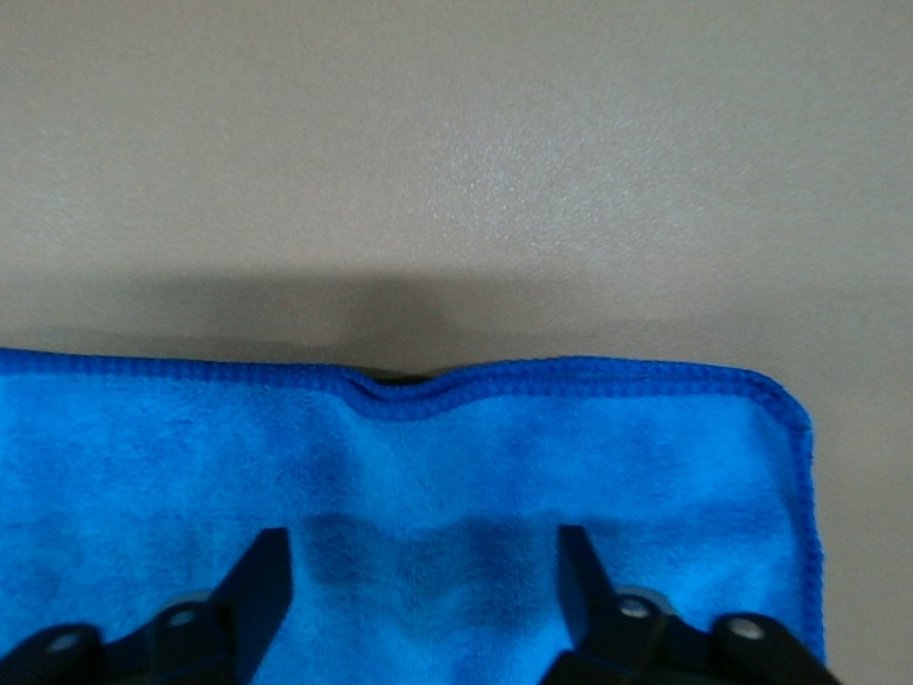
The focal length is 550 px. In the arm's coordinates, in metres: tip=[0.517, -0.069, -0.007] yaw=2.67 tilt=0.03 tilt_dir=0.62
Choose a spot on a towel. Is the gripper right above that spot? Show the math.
Towel: pixel (422, 498)
Spot straight below the gripper: (423, 545)
Gap right in the image ≈ 0.001 m
Gap up in the image ≈ 0.018 m
Image right, in the arm's axes = (cos(yaw), sin(yaw)) = (cos(2.67), sin(2.67)) = (-0.891, 0.454)
Image up, in the arm's axes = (-sin(yaw), cos(yaw)) = (-0.454, -0.891)
Move = gap right × image right + gap up × image up = 0.001 × (-0.891, 0.454) + 0.018 × (-0.454, -0.891) = (-0.009, -0.016) m
Target = tip + move = (0.517, -0.069) + (-0.009, -0.016) = (0.508, -0.085) m
Distance to move = √((-0.009)² + (-0.016)²) = 0.018 m
Lined up (within 0.02 m)? 0.018 < 0.02, so yes
